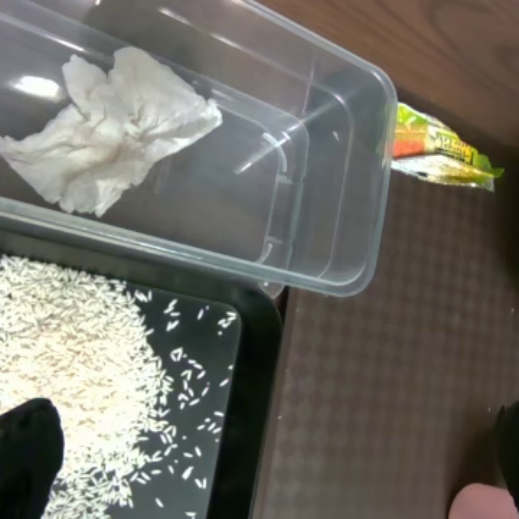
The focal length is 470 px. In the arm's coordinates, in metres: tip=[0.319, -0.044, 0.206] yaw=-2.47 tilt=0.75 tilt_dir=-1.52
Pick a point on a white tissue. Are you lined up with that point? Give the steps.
White tissue: pixel (136, 116)
Spot straight below the gripper: (109, 356)
Error right in the picture ≈ 0.003 m
Error up in the picture ≈ 0.139 m
Picture right, in the arm's axes = (cos(yaw), sin(yaw)) = (cos(-2.47), sin(-2.47)) = (-0.783, -0.622)
Picture up, in the arm's axes = (-sin(yaw), cos(yaw)) = (0.622, -0.783)
Move = error right × picture right + error up × picture up = 0.003 × (-0.783, -0.622) + 0.139 × (0.622, -0.783) = (0.084, -0.111) m
Goal = tip + move = (0.319, -0.044) + (0.084, -0.111) = (0.403, -0.155) m
Distance to move = √(0.084² + (-0.111)²) = 0.139 m
Lined up (within 0.02 m)? 0.139 ≥ 0.02, so no
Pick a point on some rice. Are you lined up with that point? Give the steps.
Rice: pixel (23, 330)
Spot straight below the gripper: (109, 356)
Error right in the picture ≈ -0.046 m
Error up in the picture ≈ 0.015 m
Picture right, in the arm's axes = (cos(yaw), sin(yaw)) = (cos(-2.47), sin(-2.47)) = (-0.783, -0.622)
Picture up, in the arm's axes = (-sin(yaw), cos(yaw)) = (0.622, -0.783)
Move = error right × picture right + error up × picture up = -0.046 × (-0.783, -0.622) + 0.015 × (0.622, -0.783) = (0.045, 0.017) m
Goal = tip + move = (0.319, -0.044) + (0.045, 0.017) = (0.364, -0.027) m
Distance to move = √(0.045² + 0.017²) = 0.048 m
Lined up (within 0.02 m)? 0.048 ≥ 0.02, so no
